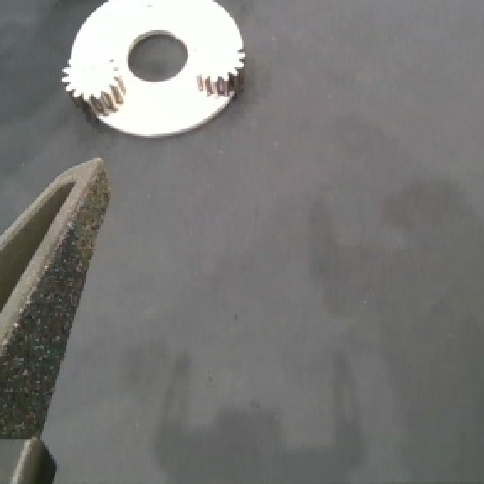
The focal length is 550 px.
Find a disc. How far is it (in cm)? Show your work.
Position in the image: (157, 61)
Edges: (100, 119), (216, 2)
Apparent size = √((216 − 100)² + (119 − 2)²) = 165 px
Actual size ≈ 13.8 cm
Depth = focal length × actual size ÷ apparent size = 550 × 13.8 ÷ 165 = 46.0 cm
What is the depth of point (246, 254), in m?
0.394
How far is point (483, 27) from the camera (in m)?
0.460
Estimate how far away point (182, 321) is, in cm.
37.8
